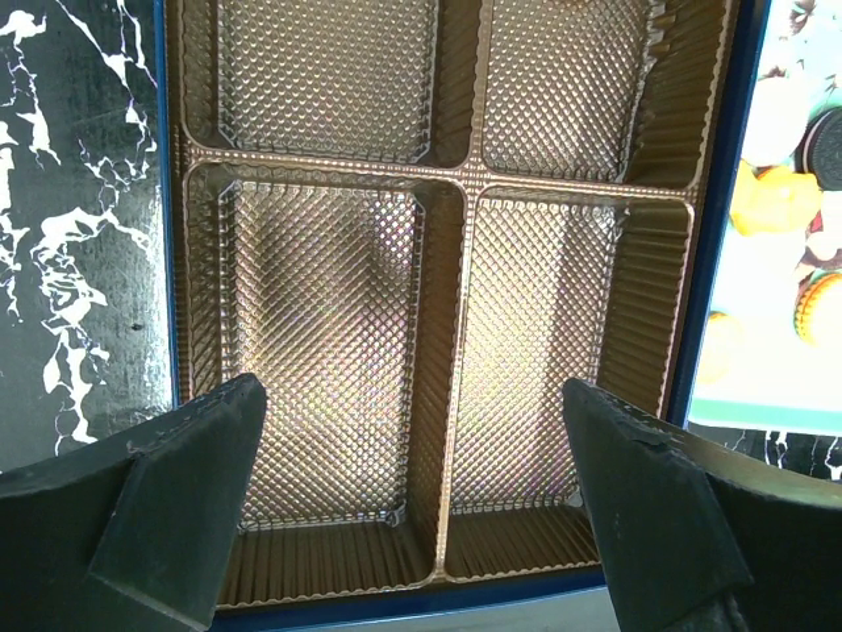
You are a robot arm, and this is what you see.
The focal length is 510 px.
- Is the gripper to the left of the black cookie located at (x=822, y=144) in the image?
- Yes
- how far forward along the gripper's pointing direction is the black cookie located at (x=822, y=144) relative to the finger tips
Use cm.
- ~17 cm
